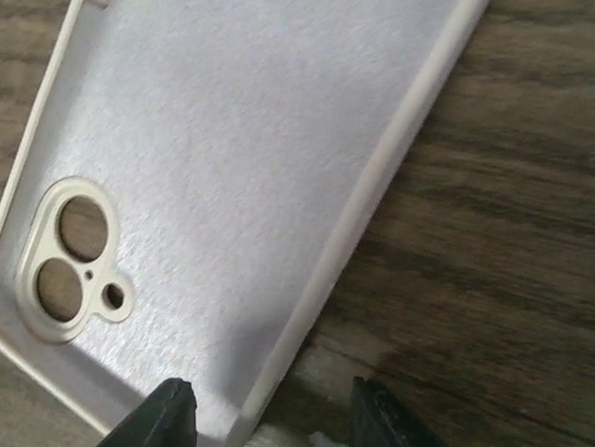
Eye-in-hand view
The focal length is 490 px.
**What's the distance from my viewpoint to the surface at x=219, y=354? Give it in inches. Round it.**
4 in

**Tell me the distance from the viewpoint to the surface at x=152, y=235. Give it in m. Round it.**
0.11 m

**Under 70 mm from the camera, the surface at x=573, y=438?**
no

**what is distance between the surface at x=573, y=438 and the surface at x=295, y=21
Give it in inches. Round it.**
4 in

